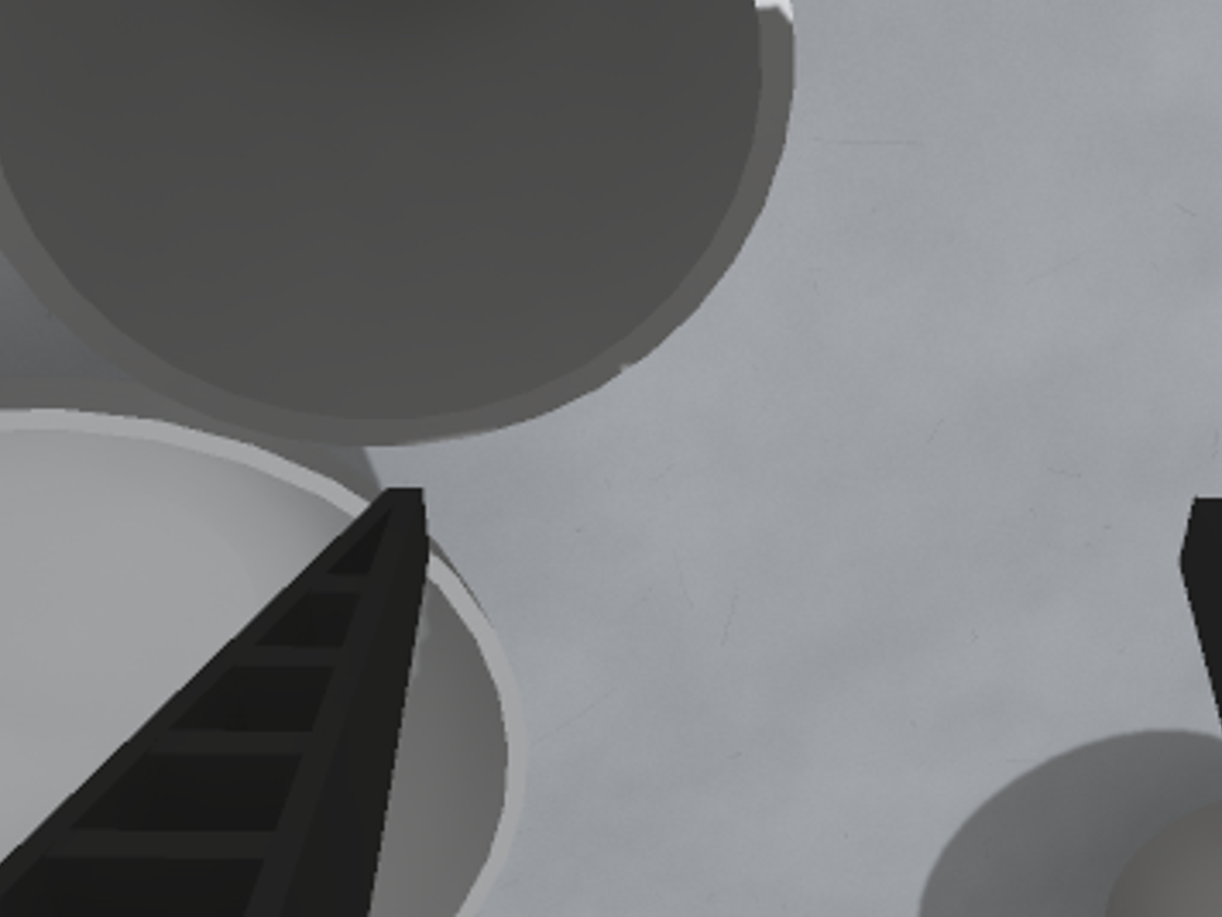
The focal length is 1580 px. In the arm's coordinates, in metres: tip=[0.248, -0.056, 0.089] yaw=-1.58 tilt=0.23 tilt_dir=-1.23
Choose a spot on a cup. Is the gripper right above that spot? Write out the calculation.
Cup: pixel (365, 53)
Spot straight below the gripper: (587, 41)
Offset right in the image ≈ -0.033 m
Offset up in the image ≈ 0.010 m
Image right, in the arm's axes = (cos(yaw), sin(yaw)) = (cos(-1.58), sin(-1.58)) = (-0.009, -1.000)
Image up, in the arm's axes = (-sin(yaw), cos(yaw)) = (1.000, -0.009)
Move = offset right · image right + offset up · image up = -0.033 · (-0.009, -1.000) + 0.010 · (1.000, -0.009) = (0.010, 0.033) m
Goal = tip + move = (0.248, -0.056) + (0.010, 0.033) = (0.258, -0.023) m
Length of the move = √(0.010² + 0.033²) = 0.034 m
Lined up (within 0.02 m)? 0.034 ≥ 0.02, so no
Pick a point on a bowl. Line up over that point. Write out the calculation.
Bowl: pixel (5, 643)
Spot straight below the gripper: (587, 41)
Offset right in the image ≈ -0.100 m
Offset up in the image ≈ -0.098 m
Image right, in the arm's axes = (cos(yaw), sin(yaw)) = (cos(-1.58), sin(-1.58)) = (-0.009, -1.000)
Image up, in the arm's axes = (-sin(yaw), cos(yaw)) = (1.000, -0.009)
Move = offset right · image right + offset up · image up = -0.100 · (-0.009, -1.000) + (-0.098) · (1.000, -0.009) = (-0.097, 0.101) m
Goal = tip + move = (0.248, -0.056) + (-0.097, 0.101) = (0.151, 0.045) m
Length of the move = √((-0.097)² + 0.101²) = 0.140 m
Lined up already (within 0.02 m)? 0.140 ≥ 0.02, so no
